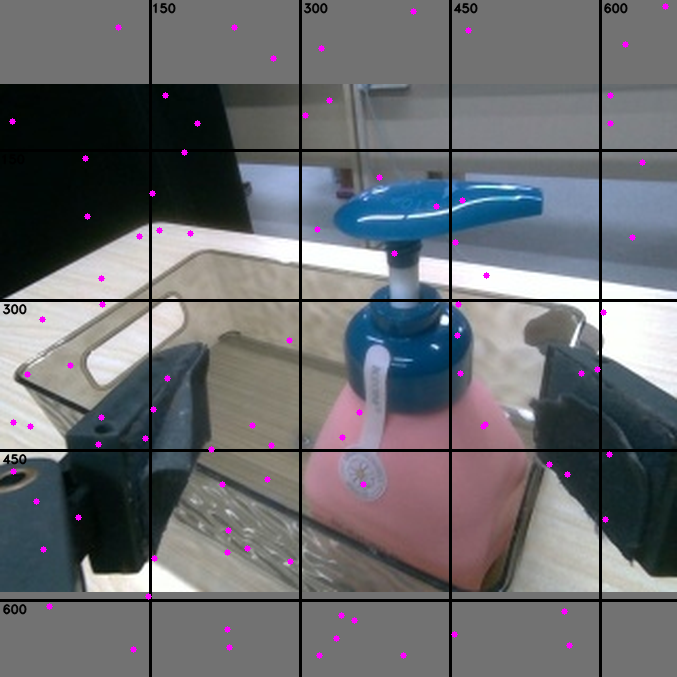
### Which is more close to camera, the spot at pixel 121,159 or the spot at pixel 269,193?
the spot at pixel 121,159

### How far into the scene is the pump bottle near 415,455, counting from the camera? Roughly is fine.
134 mm

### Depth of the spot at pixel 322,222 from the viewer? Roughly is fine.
2111 mm

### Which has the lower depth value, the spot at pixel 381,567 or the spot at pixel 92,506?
the spot at pixel 92,506

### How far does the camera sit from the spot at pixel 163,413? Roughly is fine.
78 mm

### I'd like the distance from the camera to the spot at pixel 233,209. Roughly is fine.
1370 mm

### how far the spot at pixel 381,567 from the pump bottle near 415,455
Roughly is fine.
40 mm

